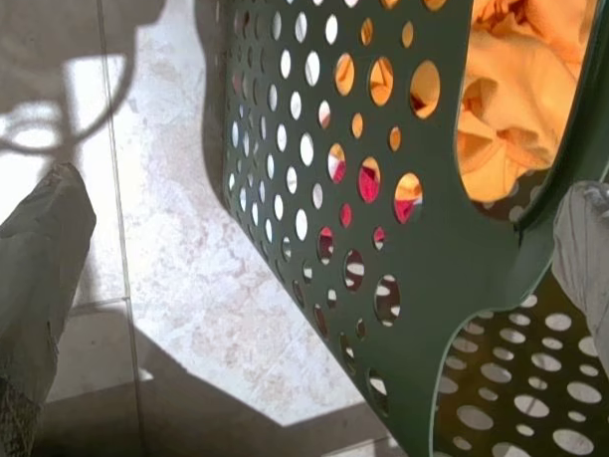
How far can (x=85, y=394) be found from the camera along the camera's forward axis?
1.768ft

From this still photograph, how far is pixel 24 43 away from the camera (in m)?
0.446

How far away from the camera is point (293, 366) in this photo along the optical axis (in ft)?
2.094

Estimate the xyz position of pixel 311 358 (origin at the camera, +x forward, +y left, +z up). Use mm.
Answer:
(642, -6, -129)

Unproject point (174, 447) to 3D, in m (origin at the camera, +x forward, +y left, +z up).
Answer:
(0.597, 0.122, -0.205)

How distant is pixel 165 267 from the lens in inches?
21.52

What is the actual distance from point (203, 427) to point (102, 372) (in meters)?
0.121

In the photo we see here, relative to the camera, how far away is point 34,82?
0.456m

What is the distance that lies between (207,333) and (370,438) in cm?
23.8

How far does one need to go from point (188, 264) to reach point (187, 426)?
6.36 inches

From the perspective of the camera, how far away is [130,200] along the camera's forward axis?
0.515 meters

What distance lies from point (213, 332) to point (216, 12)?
0.276 metres

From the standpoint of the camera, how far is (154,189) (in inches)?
20.54

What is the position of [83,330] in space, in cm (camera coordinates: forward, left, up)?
(52.5, 18.4, -8.4)

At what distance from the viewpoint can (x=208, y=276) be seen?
1.870 feet

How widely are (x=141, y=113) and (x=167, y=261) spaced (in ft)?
0.418

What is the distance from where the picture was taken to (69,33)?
459mm

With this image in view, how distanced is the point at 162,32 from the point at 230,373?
312 millimetres
